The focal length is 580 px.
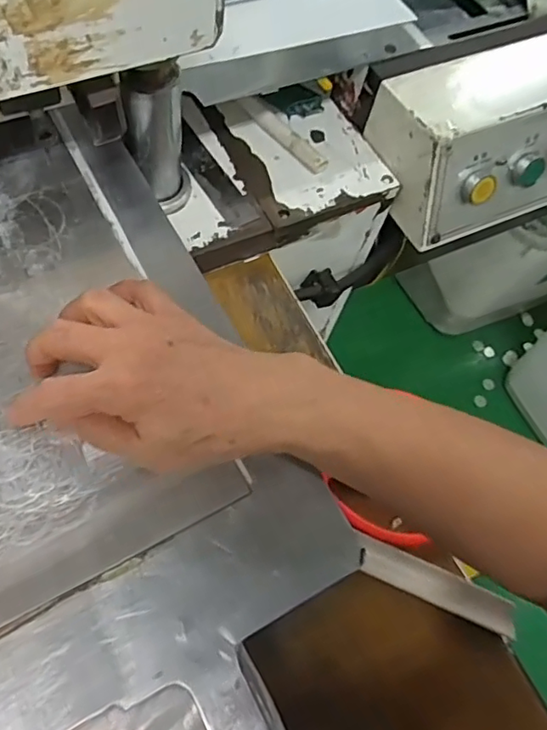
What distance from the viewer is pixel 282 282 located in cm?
50.5

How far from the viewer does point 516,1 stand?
23.25 inches

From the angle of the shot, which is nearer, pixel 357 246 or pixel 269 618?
pixel 269 618

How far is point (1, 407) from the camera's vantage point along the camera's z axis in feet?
1.035

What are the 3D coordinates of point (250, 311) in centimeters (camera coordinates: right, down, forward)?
(-2.1, -4.7, 49.0)

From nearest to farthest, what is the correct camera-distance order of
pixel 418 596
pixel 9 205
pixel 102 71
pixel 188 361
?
pixel 188 361 < pixel 102 71 < pixel 9 205 < pixel 418 596

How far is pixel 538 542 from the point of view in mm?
310

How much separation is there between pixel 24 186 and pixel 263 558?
0.940ft

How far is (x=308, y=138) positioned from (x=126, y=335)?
1.121ft

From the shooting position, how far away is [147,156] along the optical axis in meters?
0.425

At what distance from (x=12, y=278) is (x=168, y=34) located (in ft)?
0.580

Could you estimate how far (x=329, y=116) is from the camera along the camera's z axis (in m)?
0.552

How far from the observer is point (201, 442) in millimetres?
280

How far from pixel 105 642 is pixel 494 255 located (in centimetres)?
120.4

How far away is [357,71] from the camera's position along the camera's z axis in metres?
0.520

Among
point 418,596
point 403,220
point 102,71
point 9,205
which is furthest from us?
point 403,220

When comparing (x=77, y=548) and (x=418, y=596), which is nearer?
(x=77, y=548)

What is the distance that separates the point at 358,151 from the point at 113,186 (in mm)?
257

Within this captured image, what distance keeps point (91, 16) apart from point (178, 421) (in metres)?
0.216

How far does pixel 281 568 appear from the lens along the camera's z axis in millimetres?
318

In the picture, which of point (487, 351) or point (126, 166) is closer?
point (126, 166)

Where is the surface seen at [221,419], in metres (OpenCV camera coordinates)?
(-0.026, 0.025, 0.278)

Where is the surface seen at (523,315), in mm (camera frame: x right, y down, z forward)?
(633, -137, 1572)
